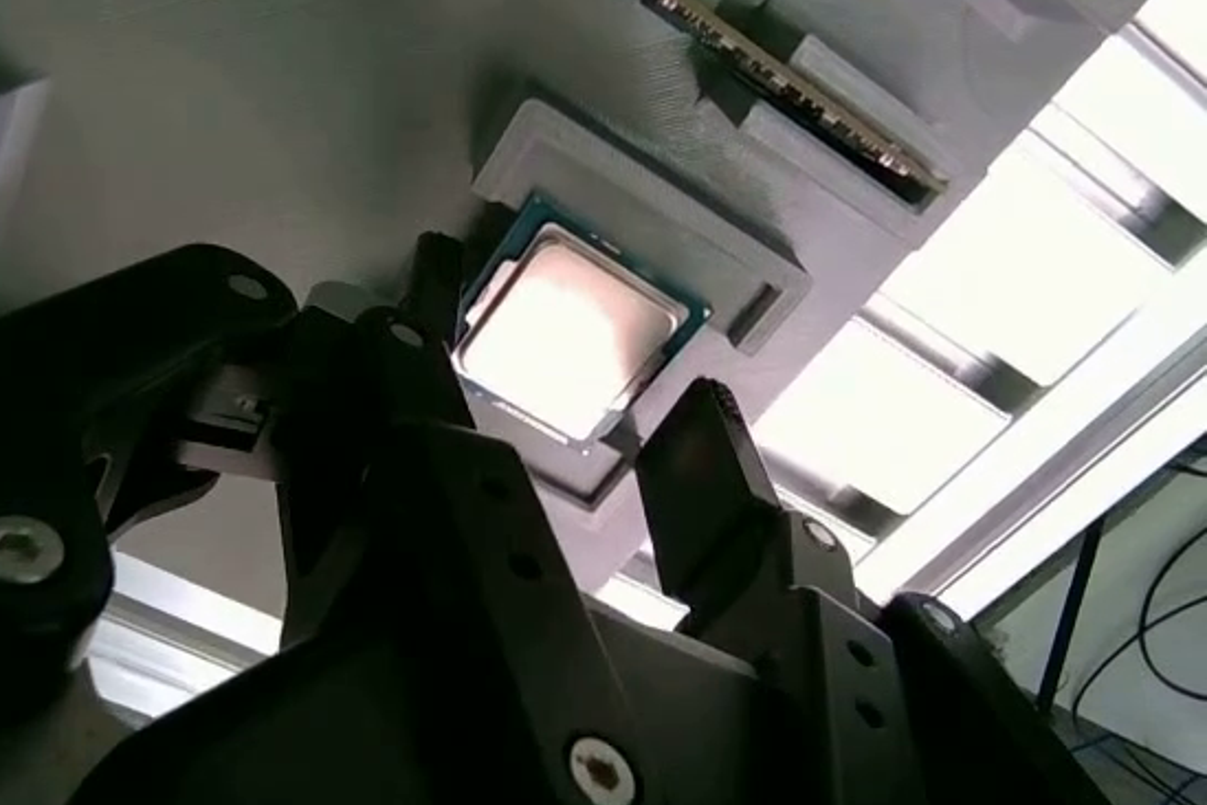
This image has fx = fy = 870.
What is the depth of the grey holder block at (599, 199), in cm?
14.6
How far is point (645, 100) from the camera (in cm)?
14.2
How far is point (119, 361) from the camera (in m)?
0.09
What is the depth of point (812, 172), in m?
0.13
